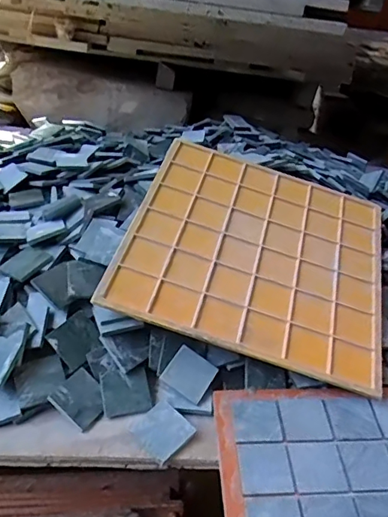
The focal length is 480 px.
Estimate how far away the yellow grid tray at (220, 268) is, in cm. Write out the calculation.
Opposite edges: (94, 291), (382, 387)
True size ≈ 40.6 cm
Size in pixels = √((382 − 94)² + (387 − 291)²) = 304 px
Depth = focal length × true size / size in pixels = 480 × 40.6 / 304 = 64.1 cm
